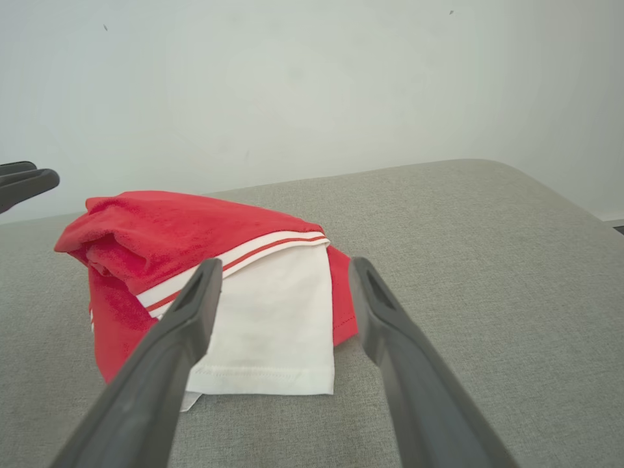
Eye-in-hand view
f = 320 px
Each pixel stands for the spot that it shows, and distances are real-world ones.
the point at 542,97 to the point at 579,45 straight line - 9.6 cm
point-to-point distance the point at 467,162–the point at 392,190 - 16.9 cm
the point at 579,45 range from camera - 55.2 cm
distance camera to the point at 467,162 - 50.6 cm
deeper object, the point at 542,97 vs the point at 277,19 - the point at 542,97
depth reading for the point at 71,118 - 52.7 cm
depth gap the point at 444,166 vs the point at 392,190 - 6.9 cm
